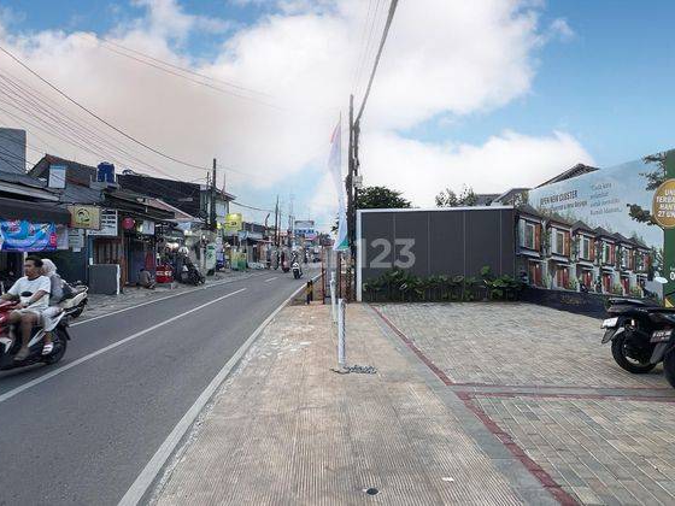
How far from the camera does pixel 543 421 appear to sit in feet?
18.2

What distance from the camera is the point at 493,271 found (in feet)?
59.7

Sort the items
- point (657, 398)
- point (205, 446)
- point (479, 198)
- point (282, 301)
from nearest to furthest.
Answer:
1. point (205, 446)
2. point (657, 398)
3. point (282, 301)
4. point (479, 198)

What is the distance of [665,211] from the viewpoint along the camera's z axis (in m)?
11.2

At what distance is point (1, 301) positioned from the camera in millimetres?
7227

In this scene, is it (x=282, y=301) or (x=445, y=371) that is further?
(x=282, y=301)

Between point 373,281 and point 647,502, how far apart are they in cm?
1454

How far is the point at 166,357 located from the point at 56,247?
31.5 feet

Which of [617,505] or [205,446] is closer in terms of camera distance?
[617,505]

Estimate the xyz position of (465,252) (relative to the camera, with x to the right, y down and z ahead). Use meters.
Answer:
(4.13, -0.02, 18.24)

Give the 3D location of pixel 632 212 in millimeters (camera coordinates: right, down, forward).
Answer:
(6197, -852, 12145)

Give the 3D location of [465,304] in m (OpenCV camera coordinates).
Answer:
(3.92, 1.57, 17.31)

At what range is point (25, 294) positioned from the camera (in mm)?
7611

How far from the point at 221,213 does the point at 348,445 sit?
54.4 m

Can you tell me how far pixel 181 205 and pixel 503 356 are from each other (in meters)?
48.4

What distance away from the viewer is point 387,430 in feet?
17.0

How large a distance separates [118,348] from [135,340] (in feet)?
3.08

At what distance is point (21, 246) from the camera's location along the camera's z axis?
572 inches

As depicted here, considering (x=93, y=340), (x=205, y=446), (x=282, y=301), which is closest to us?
(x=205, y=446)

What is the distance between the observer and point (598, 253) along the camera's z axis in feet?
43.6

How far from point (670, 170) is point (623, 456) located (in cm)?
824

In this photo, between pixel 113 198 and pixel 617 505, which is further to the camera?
pixel 113 198

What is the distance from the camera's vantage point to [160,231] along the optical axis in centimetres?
2995
